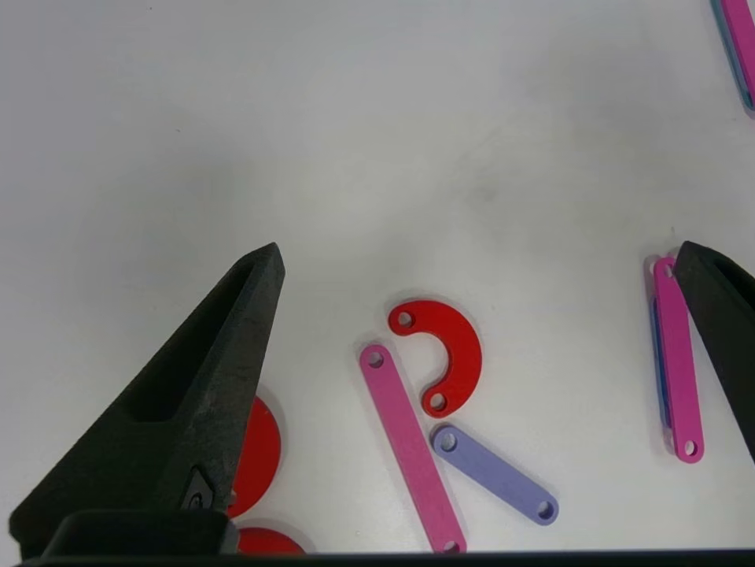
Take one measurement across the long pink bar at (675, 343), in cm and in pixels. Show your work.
Actual size ≈ 13.0 cm
Edge pixels: (665, 257), (690, 462)
Size in the image = √((690 - 665)² + (462 - 257)²) = 207 px
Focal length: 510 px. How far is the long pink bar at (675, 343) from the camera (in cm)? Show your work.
Depth = focal length · actual size / size in the image = 510 · 13.0 / 207 = 32.0 cm
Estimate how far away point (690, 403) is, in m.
0.321
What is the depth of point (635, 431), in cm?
32.1
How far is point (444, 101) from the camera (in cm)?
32.3
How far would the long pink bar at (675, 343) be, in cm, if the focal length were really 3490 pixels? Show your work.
Depth = focal length · actual size / size in the image = 3490 · 13.0 / 207 = 219.2 cm
